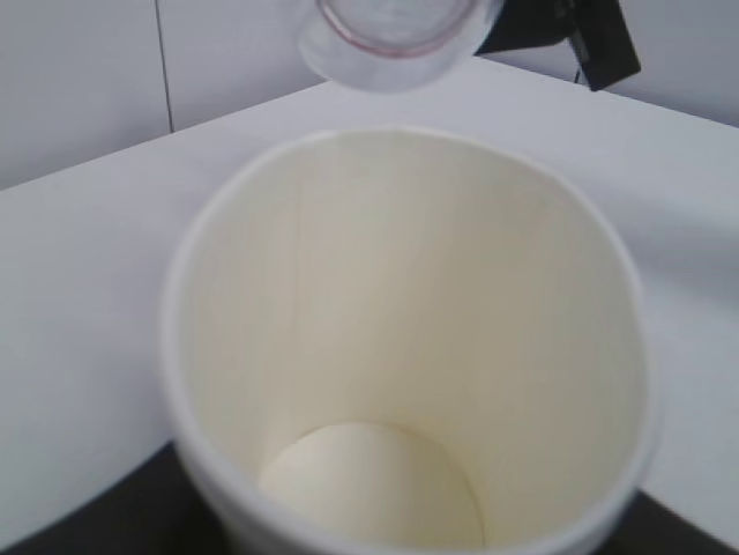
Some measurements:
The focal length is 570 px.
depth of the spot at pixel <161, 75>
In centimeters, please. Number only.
40.5
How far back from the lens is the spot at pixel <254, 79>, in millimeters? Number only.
485
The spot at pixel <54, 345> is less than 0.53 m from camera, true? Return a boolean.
True
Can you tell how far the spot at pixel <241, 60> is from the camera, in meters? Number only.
0.464
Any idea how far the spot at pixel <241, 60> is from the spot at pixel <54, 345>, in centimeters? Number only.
30.2
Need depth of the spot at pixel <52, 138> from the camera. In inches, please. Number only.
14.0
